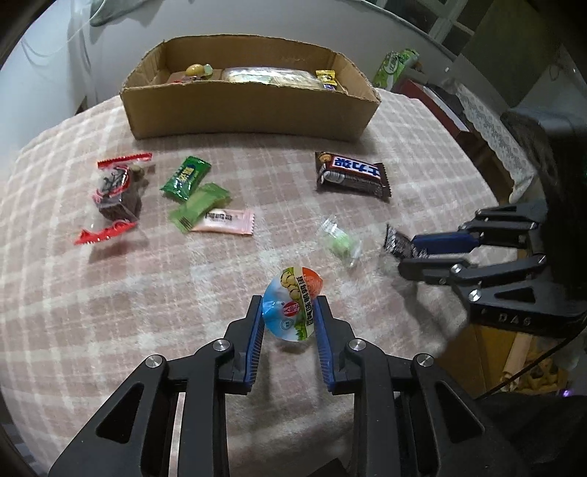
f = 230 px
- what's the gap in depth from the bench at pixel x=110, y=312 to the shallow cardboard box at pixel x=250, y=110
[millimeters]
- ~62mm.
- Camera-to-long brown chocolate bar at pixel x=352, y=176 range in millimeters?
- ~186mm.
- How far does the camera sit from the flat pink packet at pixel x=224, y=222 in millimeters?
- ~157mm.
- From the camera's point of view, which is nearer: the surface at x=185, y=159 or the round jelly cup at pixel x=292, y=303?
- The round jelly cup at pixel x=292, y=303.
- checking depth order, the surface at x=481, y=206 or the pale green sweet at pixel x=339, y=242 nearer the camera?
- The pale green sweet at pixel x=339, y=242.
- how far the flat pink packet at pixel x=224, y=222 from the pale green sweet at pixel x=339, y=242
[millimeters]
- ~88mm.
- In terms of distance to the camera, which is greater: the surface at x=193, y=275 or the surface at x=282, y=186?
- The surface at x=282, y=186.
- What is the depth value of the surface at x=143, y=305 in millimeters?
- ~121mm.
